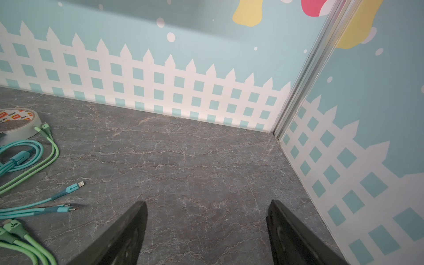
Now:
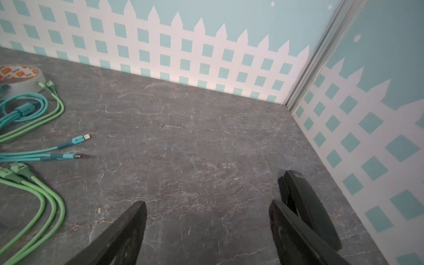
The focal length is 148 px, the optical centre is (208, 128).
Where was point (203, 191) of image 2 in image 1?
[195, 236]
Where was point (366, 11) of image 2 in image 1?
[335, 57]
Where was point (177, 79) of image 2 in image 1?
[170, 111]
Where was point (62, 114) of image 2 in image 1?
[56, 160]
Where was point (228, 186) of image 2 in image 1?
[218, 229]
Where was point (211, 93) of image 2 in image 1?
[203, 125]
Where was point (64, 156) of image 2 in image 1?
[59, 210]
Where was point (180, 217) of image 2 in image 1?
out of view
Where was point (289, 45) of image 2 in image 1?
[272, 81]
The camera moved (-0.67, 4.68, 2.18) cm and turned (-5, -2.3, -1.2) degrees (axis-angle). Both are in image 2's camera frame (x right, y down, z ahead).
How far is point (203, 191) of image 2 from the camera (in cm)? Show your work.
In image 1: (195, 236)
Lens distortion: small, but non-square pixels can throw off triangulation
Depth ≈ 21.7 cm
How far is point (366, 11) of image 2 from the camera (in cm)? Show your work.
In image 1: (335, 57)
Lens distortion: small, but non-square pixels can throw off triangulation
Depth ≈ 32.3 cm
